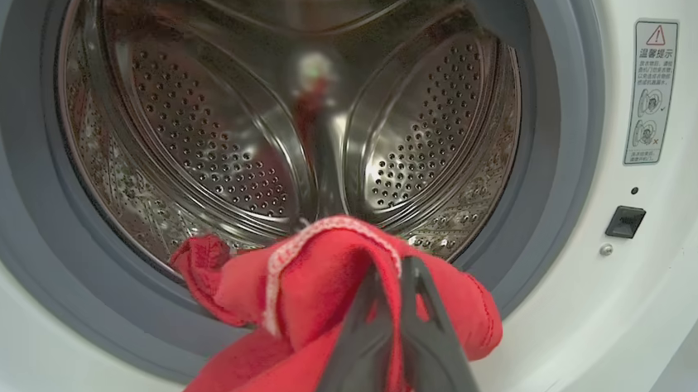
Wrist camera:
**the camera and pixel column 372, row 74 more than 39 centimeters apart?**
yes

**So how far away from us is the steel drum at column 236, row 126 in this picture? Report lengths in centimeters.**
54.8

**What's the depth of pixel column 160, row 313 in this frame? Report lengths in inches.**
10.7

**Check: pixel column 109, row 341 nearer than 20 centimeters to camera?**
no

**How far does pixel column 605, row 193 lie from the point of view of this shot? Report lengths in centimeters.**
22.4

